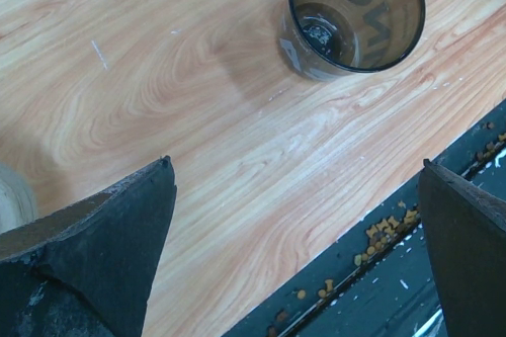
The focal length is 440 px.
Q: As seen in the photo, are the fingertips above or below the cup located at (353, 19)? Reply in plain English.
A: The fingertips appear below the cup located at (353, 19) in the photo.
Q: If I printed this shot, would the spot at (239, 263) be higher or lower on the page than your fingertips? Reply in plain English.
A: The spot at (239, 263) is lower in the shot.
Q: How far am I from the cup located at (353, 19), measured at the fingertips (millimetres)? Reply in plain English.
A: Measured at the fingertips, my distance to the cup located at (353, 19) is 224 millimetres.
